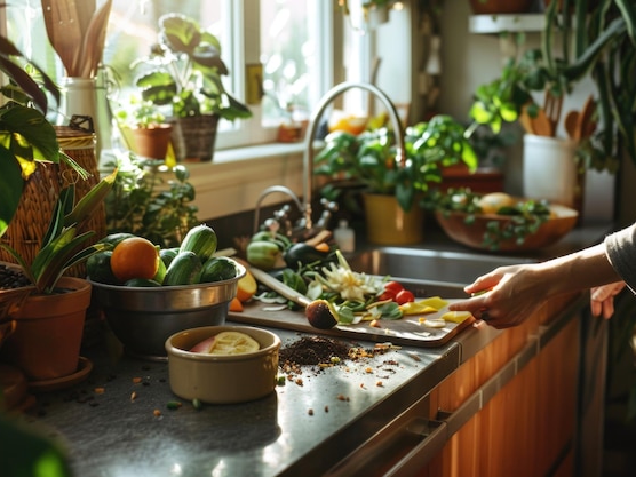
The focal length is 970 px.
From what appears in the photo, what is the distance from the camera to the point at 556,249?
257 cm

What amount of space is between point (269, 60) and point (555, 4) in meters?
0.86

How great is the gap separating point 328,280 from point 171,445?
0.81 metres

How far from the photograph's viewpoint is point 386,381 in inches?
58.5

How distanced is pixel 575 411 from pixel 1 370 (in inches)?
69.9

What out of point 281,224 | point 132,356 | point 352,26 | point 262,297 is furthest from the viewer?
point 352,26

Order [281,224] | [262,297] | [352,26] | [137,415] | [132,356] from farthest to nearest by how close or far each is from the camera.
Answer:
1. [352,26]
2. [281,224]
3. [262,297]
4. [132,356]
5. [137,415]

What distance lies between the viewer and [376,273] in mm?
2607

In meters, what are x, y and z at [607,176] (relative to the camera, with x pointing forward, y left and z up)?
(2.98, -0.90, 0.19)

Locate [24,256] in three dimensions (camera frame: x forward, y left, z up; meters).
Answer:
(1.57, 0.48, -0.03)

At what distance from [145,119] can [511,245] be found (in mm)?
1005

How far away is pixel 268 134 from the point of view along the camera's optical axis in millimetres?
2787

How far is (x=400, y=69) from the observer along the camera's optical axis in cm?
322

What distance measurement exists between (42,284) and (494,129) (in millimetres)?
1823

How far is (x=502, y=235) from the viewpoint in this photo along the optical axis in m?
2.50

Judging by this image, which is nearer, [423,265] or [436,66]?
[423,265]

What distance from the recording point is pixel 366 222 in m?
2.77

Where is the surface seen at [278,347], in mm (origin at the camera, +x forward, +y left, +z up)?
(1417, 58, -159)

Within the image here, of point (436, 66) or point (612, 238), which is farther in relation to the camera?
point (436, 66)

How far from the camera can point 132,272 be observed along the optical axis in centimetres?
155

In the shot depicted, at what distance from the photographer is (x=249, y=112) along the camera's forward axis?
7.63 ft

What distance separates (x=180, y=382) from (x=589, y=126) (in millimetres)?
1944

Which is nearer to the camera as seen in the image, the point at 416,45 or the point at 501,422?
the point at 501,422
